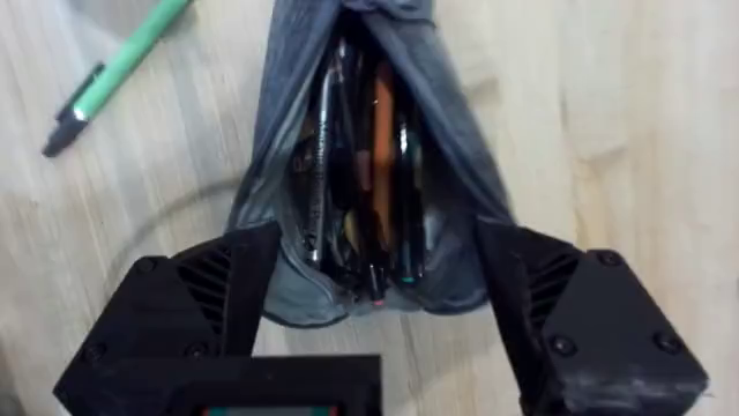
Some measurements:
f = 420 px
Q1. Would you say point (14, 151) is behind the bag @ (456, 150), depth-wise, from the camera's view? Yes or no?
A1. yes

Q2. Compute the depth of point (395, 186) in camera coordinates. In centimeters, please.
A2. 24.8 cm

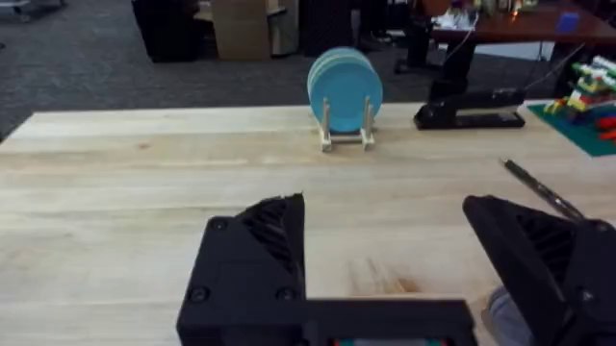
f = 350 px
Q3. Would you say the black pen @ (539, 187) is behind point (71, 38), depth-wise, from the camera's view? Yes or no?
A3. no

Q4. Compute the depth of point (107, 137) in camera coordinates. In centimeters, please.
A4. 59.9 cm

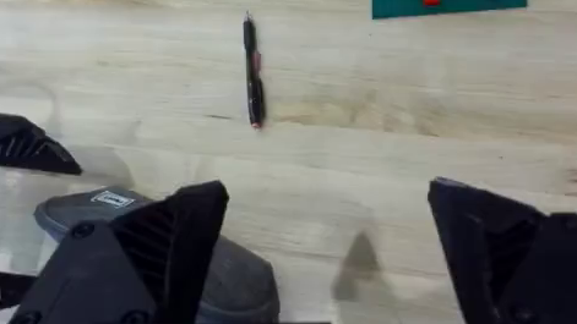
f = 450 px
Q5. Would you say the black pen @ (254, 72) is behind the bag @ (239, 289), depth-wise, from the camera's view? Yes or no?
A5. yes

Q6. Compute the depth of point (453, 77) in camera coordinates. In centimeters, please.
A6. 44.3 cm

